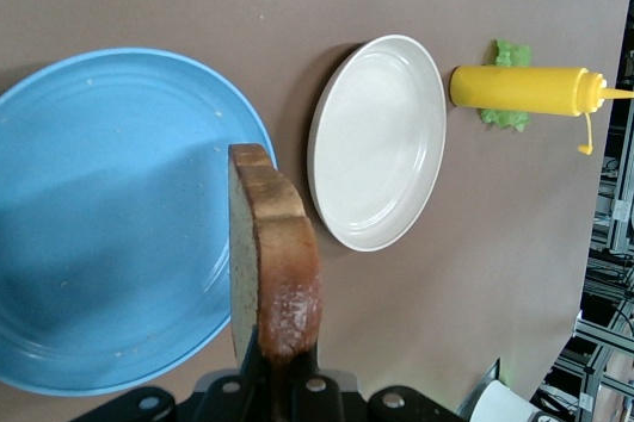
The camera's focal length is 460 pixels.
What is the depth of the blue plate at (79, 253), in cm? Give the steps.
Actual size: about 19.0 cm
Edges: (41, 392), (138, 49)
Size in pixels = sqrt((138 - 41)^2 + (392 - 49)^2) = 356 px
Distance from the camera = focal length * actual size / size in pixels = 460 * 19.0 / 356 = 24.6 cm
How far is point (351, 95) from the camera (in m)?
0.41
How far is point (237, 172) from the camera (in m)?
0.18
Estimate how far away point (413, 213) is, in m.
0.49
